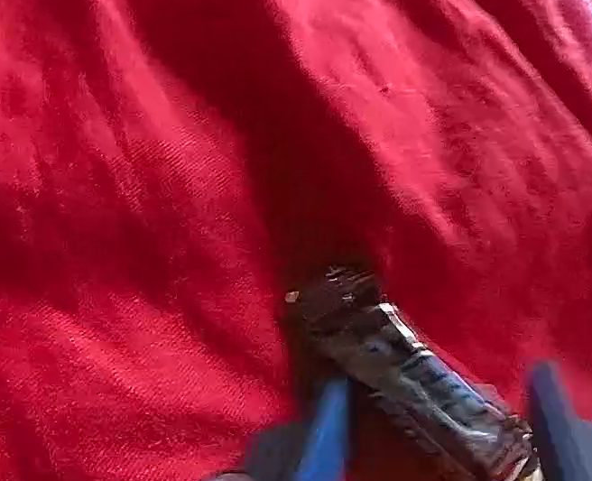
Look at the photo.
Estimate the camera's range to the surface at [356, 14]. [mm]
Its depth is about 154 mm.
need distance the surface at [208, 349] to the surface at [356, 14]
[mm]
My estimate is 103 mm.
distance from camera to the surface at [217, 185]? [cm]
It's 12.2 cm away.
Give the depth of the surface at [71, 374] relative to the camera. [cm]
The camera is 9.4 cm from the surface at [71, 374].
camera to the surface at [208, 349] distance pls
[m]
Its depth is about 0.110 m.
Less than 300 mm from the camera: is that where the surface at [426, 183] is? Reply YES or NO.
YES.
